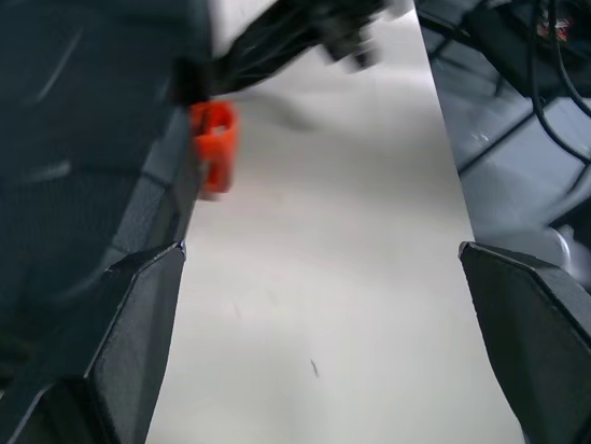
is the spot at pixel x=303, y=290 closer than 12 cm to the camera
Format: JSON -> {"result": false}
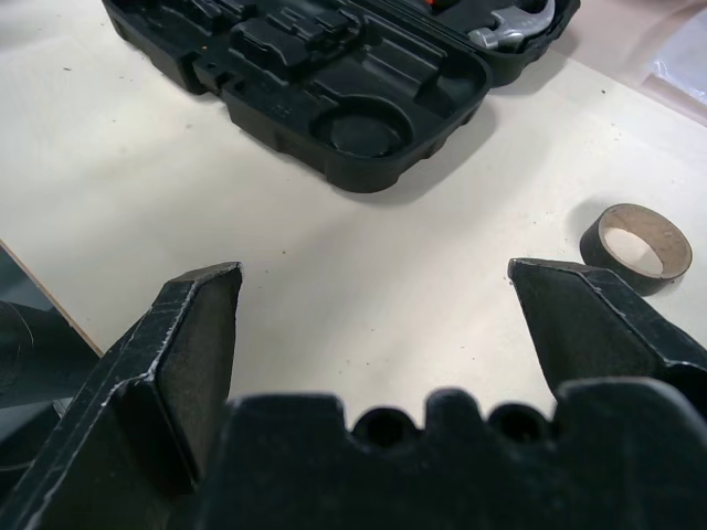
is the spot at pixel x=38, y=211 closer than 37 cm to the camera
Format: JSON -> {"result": true}
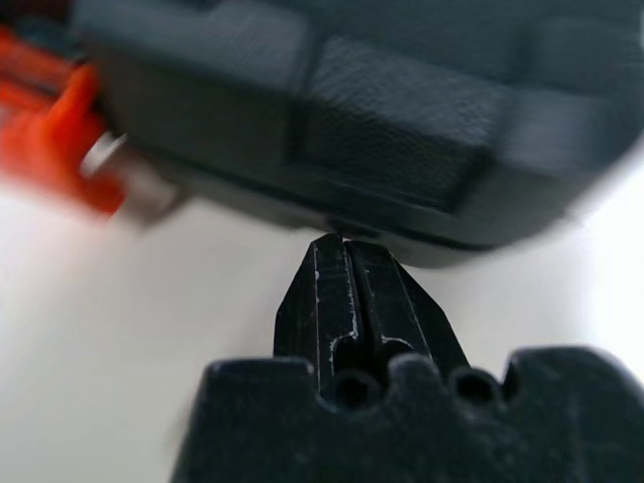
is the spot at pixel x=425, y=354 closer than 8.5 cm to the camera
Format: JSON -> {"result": true}
